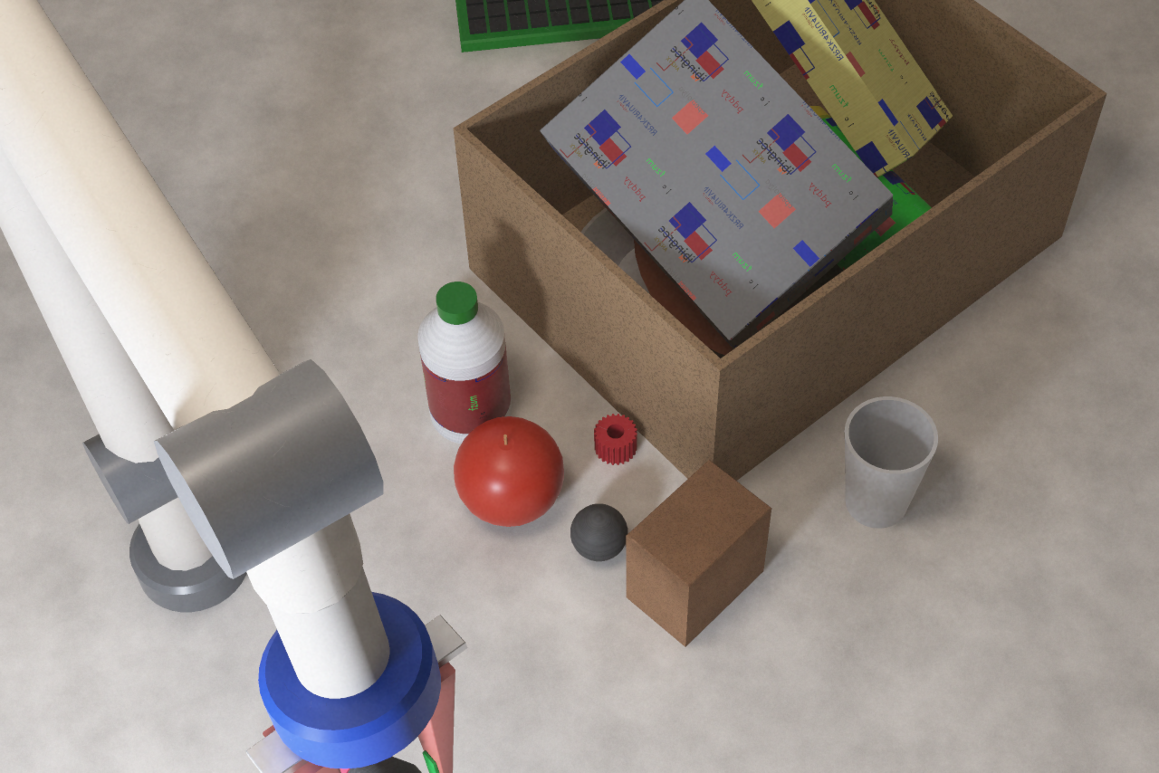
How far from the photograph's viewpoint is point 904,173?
4.997ft

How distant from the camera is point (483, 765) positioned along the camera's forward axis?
122.1 centimetres

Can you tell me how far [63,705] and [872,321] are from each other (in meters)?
0.654

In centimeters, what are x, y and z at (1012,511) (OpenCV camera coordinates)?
(32.7, 9.5, 132.9)

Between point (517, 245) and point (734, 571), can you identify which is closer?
point (734, 571)

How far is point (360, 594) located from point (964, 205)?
2.266ft

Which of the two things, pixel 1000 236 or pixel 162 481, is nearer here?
pixel 162 481

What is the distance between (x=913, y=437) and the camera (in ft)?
4.246

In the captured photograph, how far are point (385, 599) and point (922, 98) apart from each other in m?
0.723

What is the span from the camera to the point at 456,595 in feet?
4.260

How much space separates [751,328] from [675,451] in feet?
0.380

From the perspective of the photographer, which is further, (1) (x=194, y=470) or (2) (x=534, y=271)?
(2) (x=534, y=271)

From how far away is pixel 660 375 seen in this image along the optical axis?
128.5cm

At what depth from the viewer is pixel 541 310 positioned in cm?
140.0

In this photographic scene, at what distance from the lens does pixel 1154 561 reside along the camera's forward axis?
1.302 metres

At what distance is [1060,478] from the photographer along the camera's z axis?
1345mm

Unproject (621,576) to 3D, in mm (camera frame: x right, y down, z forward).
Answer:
(31, 141, 1305)
